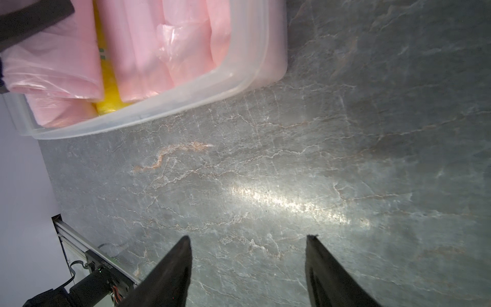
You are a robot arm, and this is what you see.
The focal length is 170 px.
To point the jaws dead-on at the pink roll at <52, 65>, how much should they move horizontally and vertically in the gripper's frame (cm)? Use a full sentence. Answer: To center the pink roll at <52, 65> on the tool axis, the gripper moves 14.9 centimetres to the left and 8.3 centimetres up.
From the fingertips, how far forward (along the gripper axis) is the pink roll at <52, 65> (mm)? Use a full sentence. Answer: Projected onto the approach axis, the distance from the fingertips to the pink roll at <52, 65> comes to 80 millimetres.
